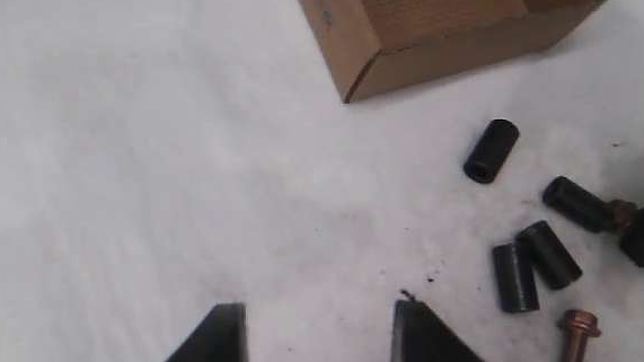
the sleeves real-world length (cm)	4
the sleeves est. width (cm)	2
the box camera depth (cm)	27
